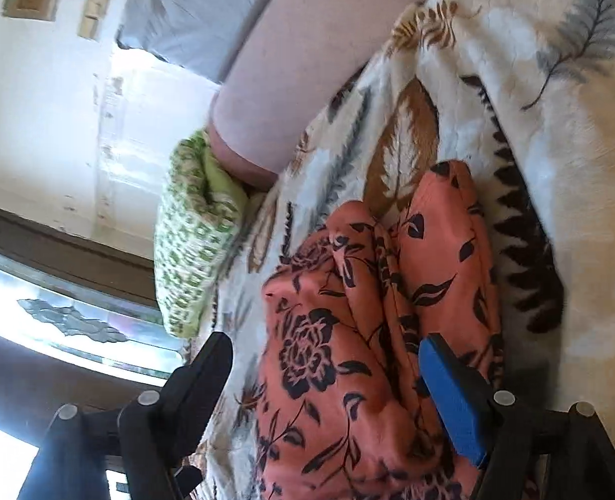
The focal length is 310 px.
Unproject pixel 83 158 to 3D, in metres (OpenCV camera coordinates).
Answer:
(-0.925, -0.372, 0.968)

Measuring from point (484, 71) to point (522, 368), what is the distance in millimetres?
219

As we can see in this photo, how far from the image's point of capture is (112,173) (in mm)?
1046

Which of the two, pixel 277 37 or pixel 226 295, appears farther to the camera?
pixel 226 295

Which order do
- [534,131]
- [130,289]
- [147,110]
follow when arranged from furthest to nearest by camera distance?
1. [130,289]
2. [147,110]
3. [534,131]

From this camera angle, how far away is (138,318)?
1.226 m

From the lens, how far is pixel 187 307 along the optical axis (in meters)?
0.800

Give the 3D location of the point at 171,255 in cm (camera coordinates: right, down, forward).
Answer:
(-35.4, 1.5, 74.5)

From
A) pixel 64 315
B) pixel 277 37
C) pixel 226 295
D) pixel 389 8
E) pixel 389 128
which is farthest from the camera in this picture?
pixel 64 315

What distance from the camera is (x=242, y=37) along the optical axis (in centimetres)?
55.2

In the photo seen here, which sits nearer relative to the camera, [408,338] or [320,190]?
[408,338]

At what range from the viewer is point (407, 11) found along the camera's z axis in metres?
0.341

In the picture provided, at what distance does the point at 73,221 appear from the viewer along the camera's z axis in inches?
47.65

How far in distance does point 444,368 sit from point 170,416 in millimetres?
83

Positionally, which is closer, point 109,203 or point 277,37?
point 277,37

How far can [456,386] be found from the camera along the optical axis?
0.248 ft

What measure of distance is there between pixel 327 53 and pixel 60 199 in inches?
55.92

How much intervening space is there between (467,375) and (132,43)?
919 mm

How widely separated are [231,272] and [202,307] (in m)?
0.198

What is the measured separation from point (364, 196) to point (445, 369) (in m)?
0.276

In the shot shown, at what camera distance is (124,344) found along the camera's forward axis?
1.132 meters

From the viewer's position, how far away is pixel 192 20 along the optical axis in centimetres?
51.9

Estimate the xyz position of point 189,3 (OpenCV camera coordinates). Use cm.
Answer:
(-27.4, -55.5, 48.7)
